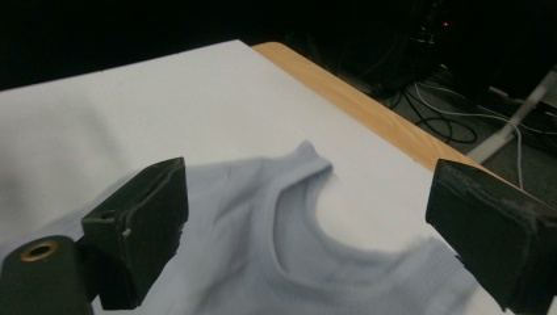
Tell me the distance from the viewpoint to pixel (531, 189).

about 1.236 metres

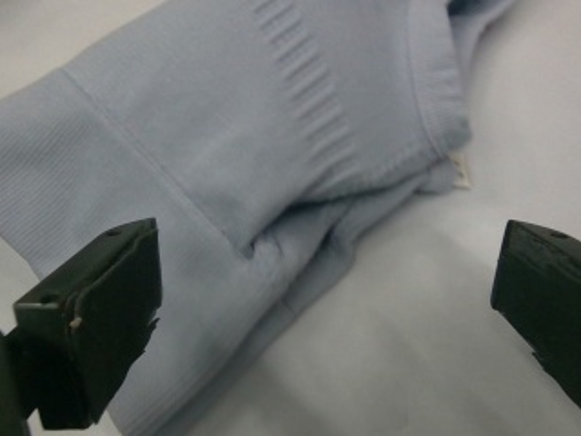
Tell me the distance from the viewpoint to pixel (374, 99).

about 0.145 metres

